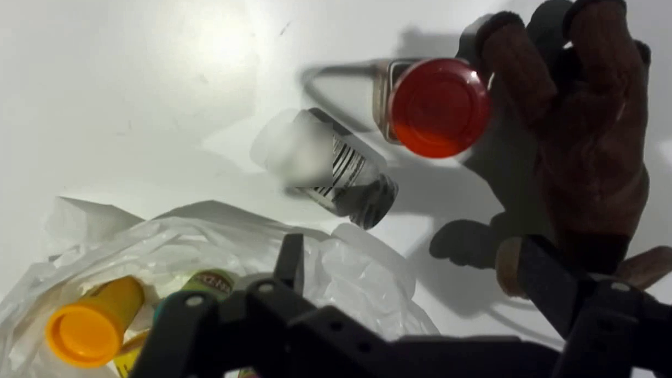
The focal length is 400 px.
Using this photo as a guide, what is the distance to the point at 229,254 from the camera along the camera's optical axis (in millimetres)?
292

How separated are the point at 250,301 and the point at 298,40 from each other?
0.675 ft

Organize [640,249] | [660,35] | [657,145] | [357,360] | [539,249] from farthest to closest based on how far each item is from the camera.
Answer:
[640,249]
[657,145]
[660,35]
[539,249]
[357,360]

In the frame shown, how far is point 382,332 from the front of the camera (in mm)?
296

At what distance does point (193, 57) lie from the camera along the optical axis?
0.272 metres

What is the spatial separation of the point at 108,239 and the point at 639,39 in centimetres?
37.7

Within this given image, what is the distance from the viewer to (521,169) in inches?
11.72

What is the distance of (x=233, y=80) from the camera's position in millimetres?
277

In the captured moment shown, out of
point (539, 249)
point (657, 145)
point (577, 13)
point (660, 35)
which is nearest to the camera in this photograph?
point (539, 249)

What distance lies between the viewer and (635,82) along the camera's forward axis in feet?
0.654

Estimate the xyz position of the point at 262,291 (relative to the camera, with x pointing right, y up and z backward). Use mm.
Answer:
(-20, -29, -112)

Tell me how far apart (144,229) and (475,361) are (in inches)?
9.17

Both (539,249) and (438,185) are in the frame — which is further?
(438,185)

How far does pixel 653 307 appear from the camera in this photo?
11.4 centimetres

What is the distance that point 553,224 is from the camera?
26.0 centimetres

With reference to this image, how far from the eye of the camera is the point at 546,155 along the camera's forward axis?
22.4 cm

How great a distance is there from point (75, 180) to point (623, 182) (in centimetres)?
35.4

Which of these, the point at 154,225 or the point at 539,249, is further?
the point at 154,225

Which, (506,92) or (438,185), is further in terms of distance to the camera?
(438,185)

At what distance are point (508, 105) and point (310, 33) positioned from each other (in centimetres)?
14.6

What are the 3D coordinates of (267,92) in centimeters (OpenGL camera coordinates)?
(-4.8, 6.7, -28.0)

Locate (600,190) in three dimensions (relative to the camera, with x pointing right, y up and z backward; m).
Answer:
(0.138, -0.001, -0.209)

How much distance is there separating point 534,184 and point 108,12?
32.1cm
